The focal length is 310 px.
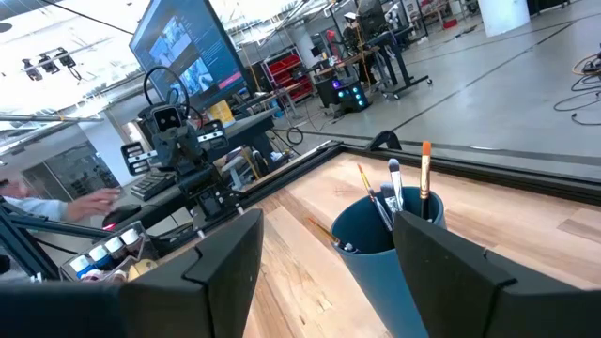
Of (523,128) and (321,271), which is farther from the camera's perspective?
(523,128)

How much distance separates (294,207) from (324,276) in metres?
0.25

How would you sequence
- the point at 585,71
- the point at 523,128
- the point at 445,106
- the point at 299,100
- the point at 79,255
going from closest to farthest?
the point at 79,255 < the point at 523,128 < the point at 585,71 < the point at 445,106 < the point at 299,100

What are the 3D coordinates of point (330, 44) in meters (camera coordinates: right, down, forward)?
(0.518, -2.201, 5.305)

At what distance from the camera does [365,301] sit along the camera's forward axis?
0.33 m

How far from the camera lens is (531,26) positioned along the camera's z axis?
498.9cm

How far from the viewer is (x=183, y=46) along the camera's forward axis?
1117 millimetres

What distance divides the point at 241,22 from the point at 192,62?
4451 mm

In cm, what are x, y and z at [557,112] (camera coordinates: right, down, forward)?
(196.9, -45.0, 231.6)

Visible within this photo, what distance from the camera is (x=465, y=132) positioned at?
2706mm

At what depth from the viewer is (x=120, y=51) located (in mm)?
4835

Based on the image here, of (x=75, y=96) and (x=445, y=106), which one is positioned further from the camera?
(x=75, y=96)

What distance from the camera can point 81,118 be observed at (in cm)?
477.0

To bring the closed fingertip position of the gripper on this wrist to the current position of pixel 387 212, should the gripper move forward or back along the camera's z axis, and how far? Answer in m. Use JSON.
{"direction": "forward", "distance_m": 0.153}

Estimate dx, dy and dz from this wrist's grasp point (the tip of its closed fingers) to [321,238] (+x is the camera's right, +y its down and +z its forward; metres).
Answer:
(0.023, 0.088, 0.377)

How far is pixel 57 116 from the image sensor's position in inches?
183.93

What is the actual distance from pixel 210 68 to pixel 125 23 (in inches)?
180.43

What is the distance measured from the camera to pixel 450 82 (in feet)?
14.30

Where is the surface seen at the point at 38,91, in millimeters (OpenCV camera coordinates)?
(-3917, -1189, 4533)

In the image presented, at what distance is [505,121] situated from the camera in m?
2.54

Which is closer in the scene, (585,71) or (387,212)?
(387,212)

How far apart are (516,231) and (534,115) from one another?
2.72 m

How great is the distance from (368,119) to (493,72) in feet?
5.49

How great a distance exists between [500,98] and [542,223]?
3331mm

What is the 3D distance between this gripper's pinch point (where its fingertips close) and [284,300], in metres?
0.32

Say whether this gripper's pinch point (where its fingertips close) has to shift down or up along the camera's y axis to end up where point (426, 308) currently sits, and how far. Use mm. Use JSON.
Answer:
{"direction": "down", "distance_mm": 19}

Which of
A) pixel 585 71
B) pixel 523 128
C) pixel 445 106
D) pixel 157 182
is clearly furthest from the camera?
pixel 445 106
